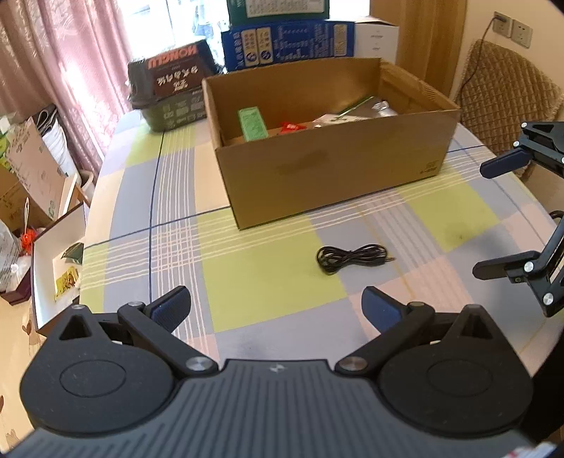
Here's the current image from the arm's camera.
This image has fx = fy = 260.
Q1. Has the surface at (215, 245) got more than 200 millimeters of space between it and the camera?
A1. yep

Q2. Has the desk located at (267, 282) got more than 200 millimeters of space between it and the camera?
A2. yep

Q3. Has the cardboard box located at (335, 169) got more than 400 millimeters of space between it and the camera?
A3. nope

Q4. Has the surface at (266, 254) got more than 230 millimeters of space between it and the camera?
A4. yep

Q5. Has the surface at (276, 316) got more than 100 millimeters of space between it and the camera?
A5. yep

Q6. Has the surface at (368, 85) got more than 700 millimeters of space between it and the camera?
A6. nope

